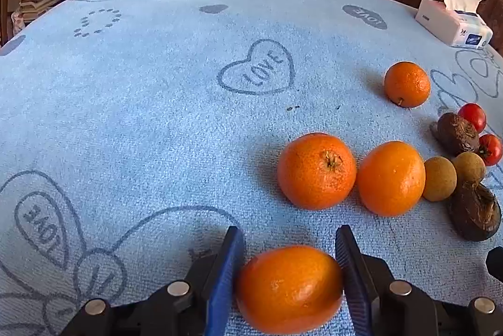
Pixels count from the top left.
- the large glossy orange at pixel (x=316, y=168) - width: 3.9 centimeters
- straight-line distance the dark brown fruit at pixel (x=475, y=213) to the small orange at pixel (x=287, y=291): 12.6 centimeters
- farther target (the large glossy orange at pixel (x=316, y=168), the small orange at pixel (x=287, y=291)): The large glossy orange
